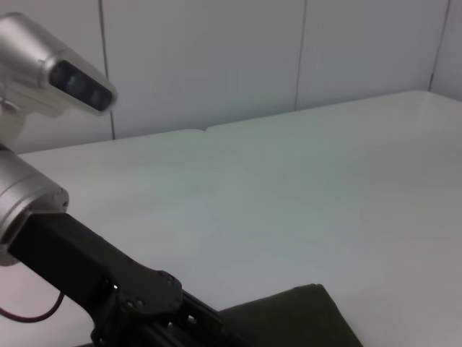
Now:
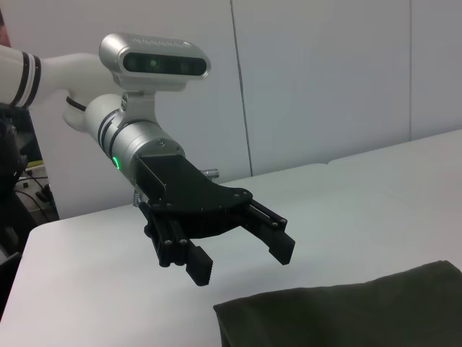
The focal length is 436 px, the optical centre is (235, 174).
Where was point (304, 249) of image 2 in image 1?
[157, 253]
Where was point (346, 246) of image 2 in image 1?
[210, 251]
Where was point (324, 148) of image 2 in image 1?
[203, 112]
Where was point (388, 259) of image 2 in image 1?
[256, 273]
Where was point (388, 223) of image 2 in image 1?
[262, 218]
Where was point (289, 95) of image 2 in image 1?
[163, 44]
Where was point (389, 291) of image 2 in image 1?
[251, 324]
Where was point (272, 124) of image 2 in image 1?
[141, 78]
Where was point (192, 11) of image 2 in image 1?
out of view
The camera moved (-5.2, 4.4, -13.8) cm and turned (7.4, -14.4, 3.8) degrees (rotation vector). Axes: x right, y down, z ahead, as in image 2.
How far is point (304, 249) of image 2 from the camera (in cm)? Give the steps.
In image 1: (157, 253)
Lens distortion: small
Without the rotation = (157, 253) rotated by (-7.4, 14.4, -3.8) degrees = (274, 313)
Disparity in y = 313 - 249 = 64 px
Pixels from centre = 313 - 174 = 139 px
Depth = (focal length * move down - pixels from centre * move ahead) / disparity = (436 * 4.4 - 139 * (-13.8)) / 64 = (1918.4 - (-1918.2)) / 64 = 3836.6 / 64 = 59.9 cm
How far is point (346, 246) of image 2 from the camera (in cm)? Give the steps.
In image 1: (210, 251)
Lens distortion: small
Without the rotation = (210, 251) rotated by (-7.4, 14.4, -3.8) degrees = (329, 311)
Disparity in y = 311 - 246 = 65 px
Pixels from centre = 311 - 174 = 137 px
Depth = (focal length * move down - pixels from centre * move ahead) / disparity = (436 * 4.4 - 137 * (-13.8)) / 65 = (1918.4 - (-1890.6)) / 65 = 3809 / 65 = 58.6 cm
